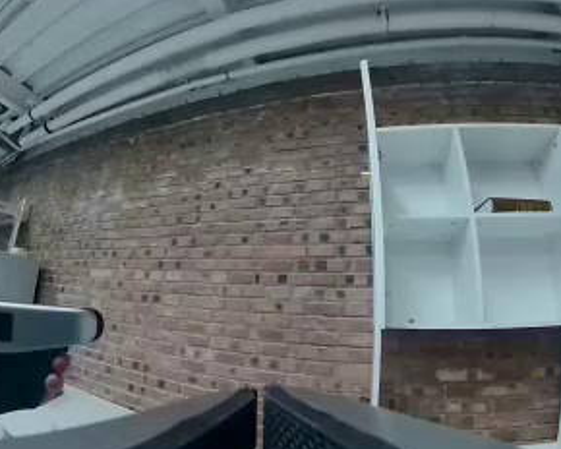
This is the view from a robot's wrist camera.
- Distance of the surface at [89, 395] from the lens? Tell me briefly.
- Approximately 1.26 metres.
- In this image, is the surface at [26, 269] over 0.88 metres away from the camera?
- Yep.
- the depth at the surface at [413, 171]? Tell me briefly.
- About 1.10 metres from the camera.
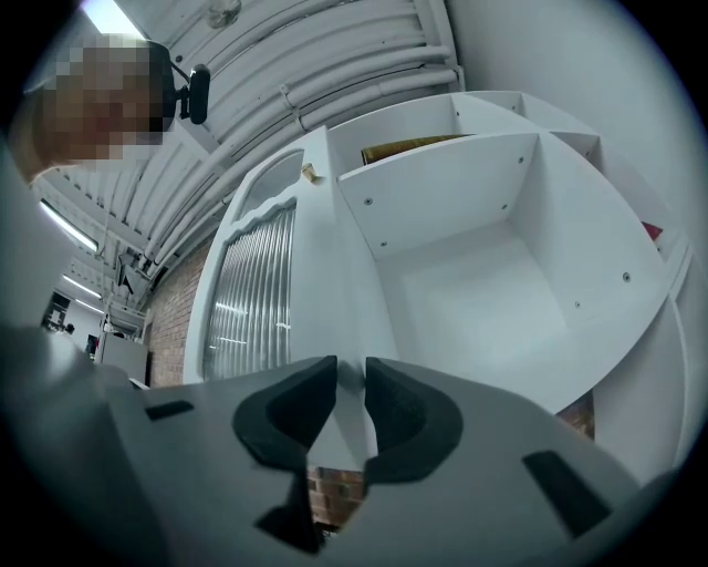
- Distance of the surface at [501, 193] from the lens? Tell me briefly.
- Approximately 0.26 metres.
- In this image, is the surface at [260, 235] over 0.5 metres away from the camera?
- Nope.
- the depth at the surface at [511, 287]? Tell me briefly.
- About 0.29 metres from the camera.
